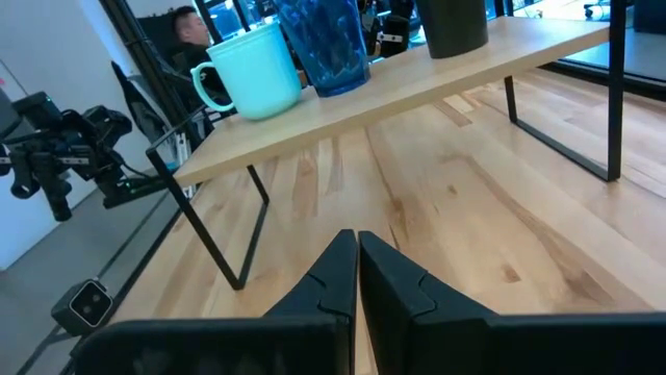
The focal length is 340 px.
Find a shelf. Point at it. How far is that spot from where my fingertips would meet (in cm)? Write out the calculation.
Where the fingertips would meet: at (365, 245), depth: about 10.9 cm
Shelf: at (417, 94), depth: about 28.3 cm
Ahead = object depth - fingertip depth = 28.3 - 10.9 = 17.4 cm
Right of the fingertips: about 6.1 cm
Down from the fingertips: about -9.6 cm
Straight-line distance = sqrt(ahead^2 + right^2 + down^2) = sqrt(17.4^2 + 6.1^2 + (-9.6)^2) = 20.8 cm
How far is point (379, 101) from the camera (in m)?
0.298
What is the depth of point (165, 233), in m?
0.588
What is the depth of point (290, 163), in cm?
66.6
